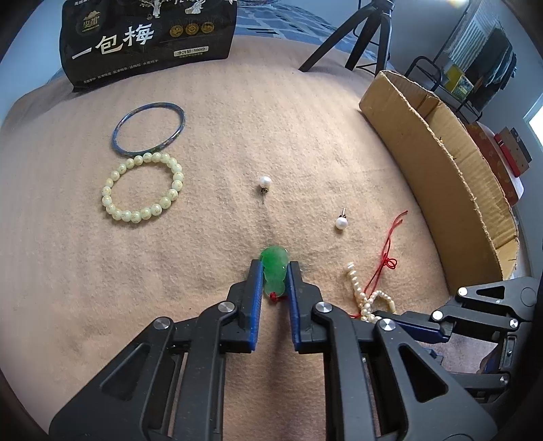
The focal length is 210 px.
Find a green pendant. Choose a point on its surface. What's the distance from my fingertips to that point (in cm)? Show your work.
Where the fingertips would meet: at (272, 268), depth ≈ 13.1 cm
Green pendant: at (275, 267), depth ≈ 11.9 cm
Forward = object depth - fingertip depth = 11.9 - 13.1 = -1.2 cm
Right of the fingertips ≈ 0.2 cm
Down from the fingertips ≈ -0.4 cm
Total distance = √(forward² + right² + down²) = √((-1.2)² + 0.2² + (-0.4)²) = 1.3 cm
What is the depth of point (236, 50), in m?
0.24
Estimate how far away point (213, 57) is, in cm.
22.0
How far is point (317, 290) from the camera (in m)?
0.09
